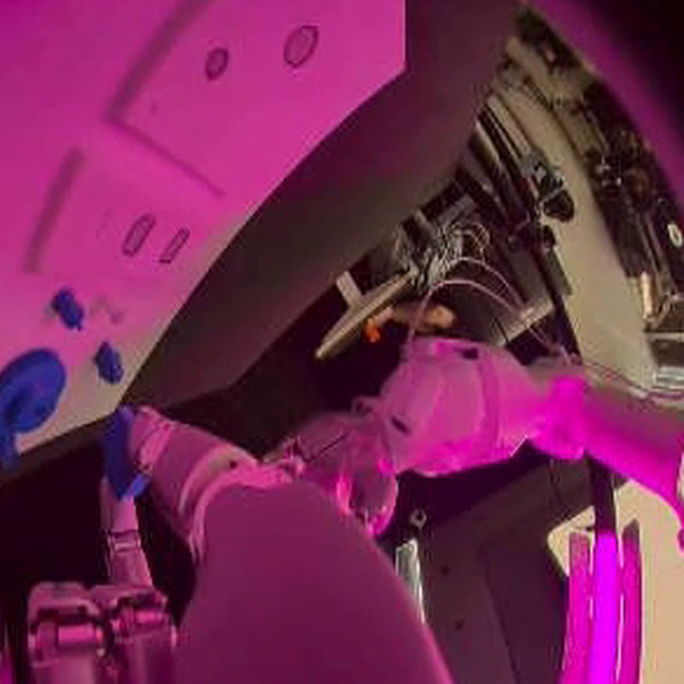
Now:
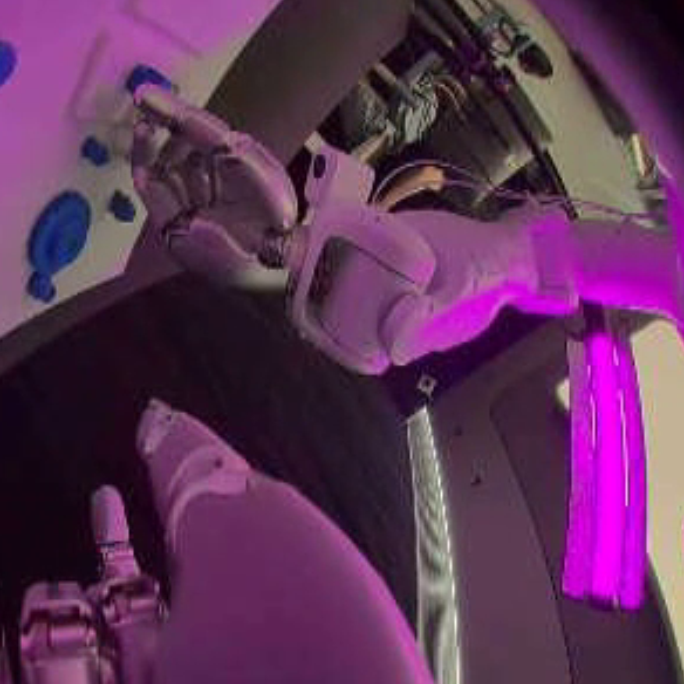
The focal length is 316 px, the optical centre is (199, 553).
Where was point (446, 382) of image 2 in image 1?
[437, 519]
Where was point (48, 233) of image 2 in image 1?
[8, 394]
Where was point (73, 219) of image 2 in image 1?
[42, 378]
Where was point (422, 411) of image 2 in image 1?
[412, 542]
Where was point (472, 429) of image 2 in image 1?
[459, 570]
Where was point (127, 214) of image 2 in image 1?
[113, 370]
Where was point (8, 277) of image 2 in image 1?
out of view
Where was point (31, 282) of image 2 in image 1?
out of view
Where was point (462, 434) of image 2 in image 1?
[449, 574]
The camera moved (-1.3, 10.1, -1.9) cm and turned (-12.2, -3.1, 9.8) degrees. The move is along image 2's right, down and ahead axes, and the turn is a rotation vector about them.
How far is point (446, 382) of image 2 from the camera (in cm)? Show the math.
Match in image 1: (437, 519)
Lens distortion: too large to triangulate
Depth ≈ 200.9 cm
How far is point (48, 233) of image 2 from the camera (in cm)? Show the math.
Match in image 1: (8, 394)
Lens distortion: too large to triangulate
Depth ≈ 17.4 cm
